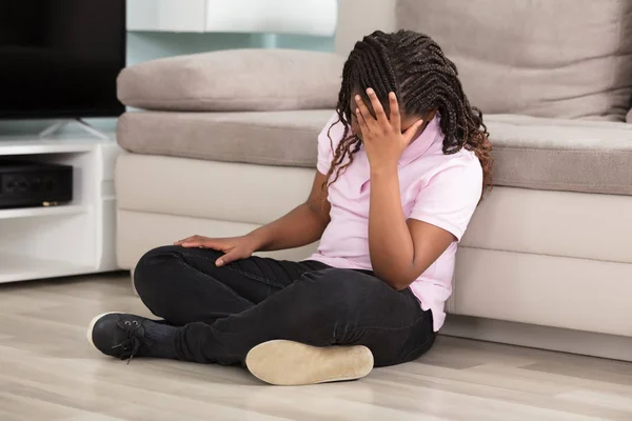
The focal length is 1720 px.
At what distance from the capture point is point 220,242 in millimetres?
3013

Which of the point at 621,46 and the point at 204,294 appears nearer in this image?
the point at 204,294

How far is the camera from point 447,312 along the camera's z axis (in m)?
3.17

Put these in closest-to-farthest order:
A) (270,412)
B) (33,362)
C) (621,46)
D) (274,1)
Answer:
1. (270,412)
2. (33,362)
3. (621,46)
4. (274,1)

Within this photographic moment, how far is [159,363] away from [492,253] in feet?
2.10

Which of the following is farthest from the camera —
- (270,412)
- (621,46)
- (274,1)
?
(274,1)

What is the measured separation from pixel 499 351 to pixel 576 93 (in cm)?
96

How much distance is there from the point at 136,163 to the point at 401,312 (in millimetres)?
1268

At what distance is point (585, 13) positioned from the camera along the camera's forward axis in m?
3.88

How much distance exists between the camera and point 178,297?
2.94 metres

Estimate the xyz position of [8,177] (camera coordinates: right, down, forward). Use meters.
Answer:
(-0.71, -0.08, 3.97)

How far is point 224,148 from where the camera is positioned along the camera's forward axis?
11.8 ft

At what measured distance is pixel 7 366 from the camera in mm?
2793

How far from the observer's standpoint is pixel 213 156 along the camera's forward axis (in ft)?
12.0

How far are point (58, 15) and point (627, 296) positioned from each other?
6.63ft

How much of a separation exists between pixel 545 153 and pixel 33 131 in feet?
6.82

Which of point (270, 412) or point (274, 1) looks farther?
point (274, 1)

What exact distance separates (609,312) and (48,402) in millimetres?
985

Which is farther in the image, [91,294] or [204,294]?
[91,294]

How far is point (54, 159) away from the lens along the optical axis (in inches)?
168

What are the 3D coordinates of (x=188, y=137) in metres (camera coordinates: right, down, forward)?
(-0.27, -0.16, 3.70)

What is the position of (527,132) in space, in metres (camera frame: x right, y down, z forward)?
(0.39, -0.14, 3.16)

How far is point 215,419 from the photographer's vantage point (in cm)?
235
